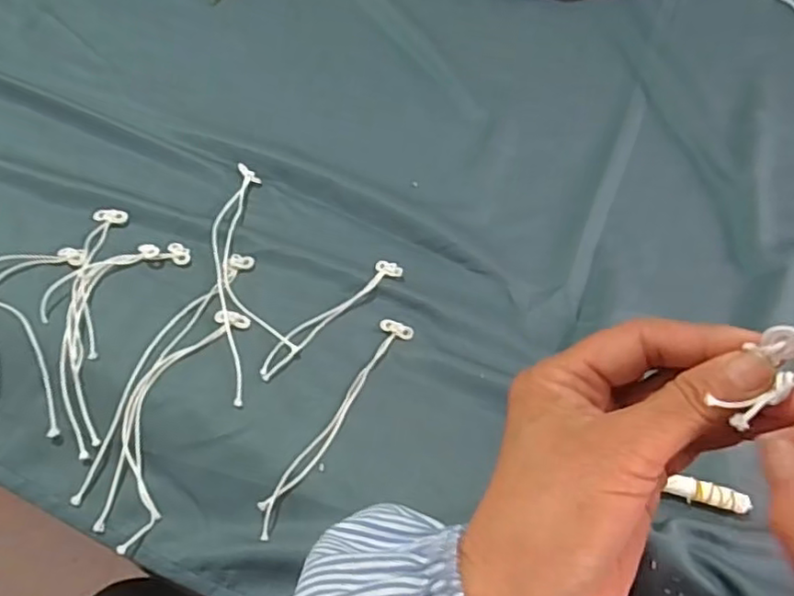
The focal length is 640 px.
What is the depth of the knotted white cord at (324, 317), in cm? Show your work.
Edges: (259, 371), (397, 264)
Physical span ~ 12.4 cm
Span in pixels = sqrt((397 - 259)**2 + (371 - 264)**2) = 175 px
Distance = focal length * physical span / span in pixels = 640 * 12.4 / 175 = 45.3 cm
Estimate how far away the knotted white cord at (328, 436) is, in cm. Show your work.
Edges: (404, 324), (259, 540)
Physical span ~ 16.4 cm
Span in pixels = sqrt((404 - 259)**2 + (540 - 324)**2) = 260 px
Distance = focal length * physical span / span in pixels = 640 * 16.4 / 260 = 40.4 cm
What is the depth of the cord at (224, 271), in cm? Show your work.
Edges: (244, 164), (236, 406)
Physical span ~ 17.7 cm
Span in pixels = sqrt((244 - 236)**2 + (406 - 164)**2) = 242 px
Distance = focal length * physical span / span in pixels = 640 * 17.7 / 242 = 46.8 cm
